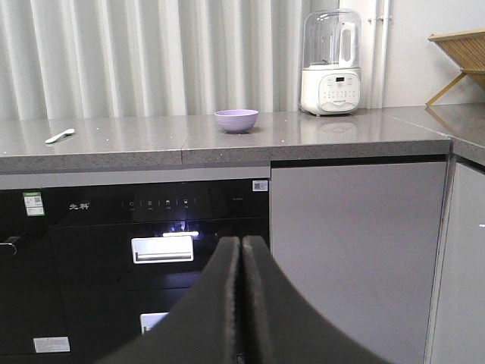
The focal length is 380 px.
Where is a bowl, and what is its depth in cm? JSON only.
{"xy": [239, 120], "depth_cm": 108.8}
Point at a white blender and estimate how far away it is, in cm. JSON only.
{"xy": [330, 71], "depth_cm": 132.3}
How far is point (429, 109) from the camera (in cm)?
143.1
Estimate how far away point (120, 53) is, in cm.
151.5
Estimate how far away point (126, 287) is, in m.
1.072
